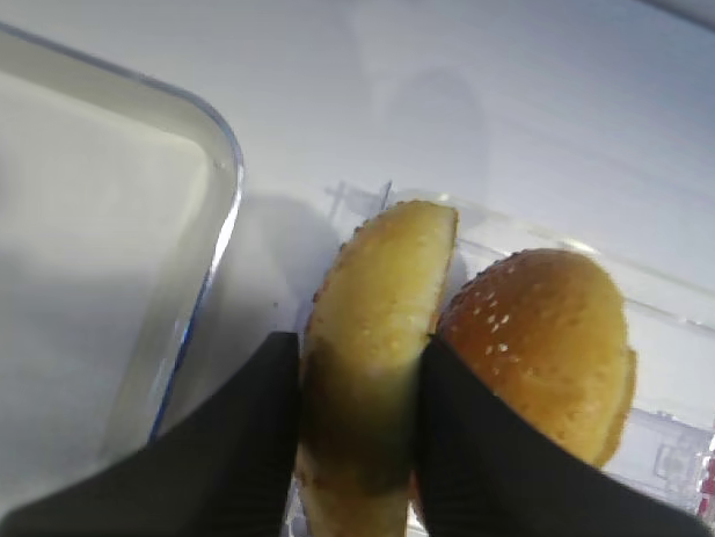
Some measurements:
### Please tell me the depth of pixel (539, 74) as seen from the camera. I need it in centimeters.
24.2

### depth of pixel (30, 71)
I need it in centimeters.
21.2

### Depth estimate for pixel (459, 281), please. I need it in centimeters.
23.3

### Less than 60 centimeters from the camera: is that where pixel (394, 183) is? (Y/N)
Y.

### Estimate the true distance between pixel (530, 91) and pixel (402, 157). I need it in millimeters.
64

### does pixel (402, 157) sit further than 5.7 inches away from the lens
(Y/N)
Y.

